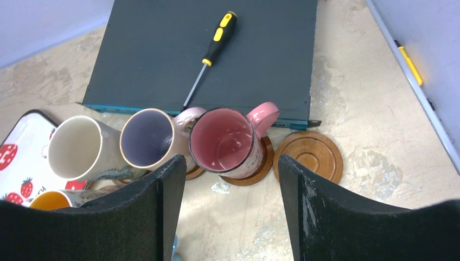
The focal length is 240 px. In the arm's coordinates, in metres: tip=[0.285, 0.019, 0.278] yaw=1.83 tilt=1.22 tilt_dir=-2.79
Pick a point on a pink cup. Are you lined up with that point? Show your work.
Pink cup: pixel (227, 133)
Where the gripper would land if it went straight down: (276, 190)
Error right in the image: about -0.065 m
Error up in the image: about 0.084 m
Image right, in the arm's axes = (cos(yaw), sin(yaw)) = (cos(1.83), sin(1.83)) = (-0.256, 0.967)
Image up, in the arm's axes = (-sin(yaw), cos(yaw)) = (-0.967, -0.256)
Move = error right * image right + error up * image up = -0.065 * (-0.256, 0.967) + 0.084 * (-0.967, -0.256) = (-0.065, -0.084) m
New position = tip + move = (0.285, 0.019) + (-0.065, -0.084) = (0.220, -0.065) m
Distance to move = sqrt((-0.065)^2 + (-0.084)^2) = 0.106 m
Lined up (within 0.02 m)? 0.106 >= 0.02, so no
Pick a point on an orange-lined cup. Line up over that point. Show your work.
Orange-lined cup: pixel (55, 199)
Where the gripper would land if it went straight down: (276, 190)
Error right in the image: about -0.315 m
Error up in the image: about -0.016 m
Image right, in the arm's axes = (cos(yaw), sin(yaw)) = (cos(1.83), sin(1.83)) = (-0.256, 0.967)
Image up, in the arm's axes = (-sin(yaw), cos(yaw)) = (-0.967, -0.256)
Move = error right * image right + error up * image up = -0.315 * (-0.256, 0.967) + (-0.016) * (-0.967, -0.256) = (0.096, -0.301) m
New position = tip + move = (0.285, 0.019) + (0.096, -0.301) = (0.381, -0.282) m
Distance to move = sqrt(0.096^2 + (-0.301)^2) = 0.316 m
Lined up before the move (within 0.02 m)? 0.316 >= 0.02, so no
